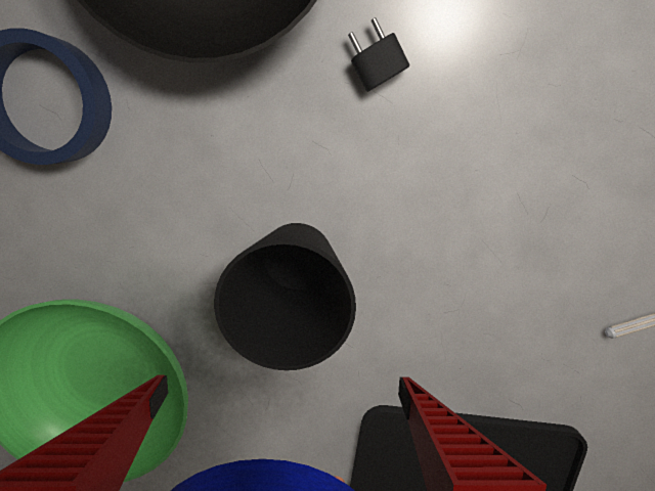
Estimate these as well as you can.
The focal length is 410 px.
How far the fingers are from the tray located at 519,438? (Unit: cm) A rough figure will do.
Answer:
34 centimeters
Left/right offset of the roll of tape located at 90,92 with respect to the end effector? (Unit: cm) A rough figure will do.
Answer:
15 centimeters to the left
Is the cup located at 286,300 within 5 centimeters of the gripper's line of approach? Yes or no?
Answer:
Yes
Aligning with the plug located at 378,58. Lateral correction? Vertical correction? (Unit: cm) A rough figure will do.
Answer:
6 centimeters to the right; 15 centimeters up
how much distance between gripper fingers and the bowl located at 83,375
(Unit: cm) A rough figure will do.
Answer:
31 centimeters
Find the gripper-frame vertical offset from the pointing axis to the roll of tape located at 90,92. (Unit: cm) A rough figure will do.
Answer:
13 centimeters up
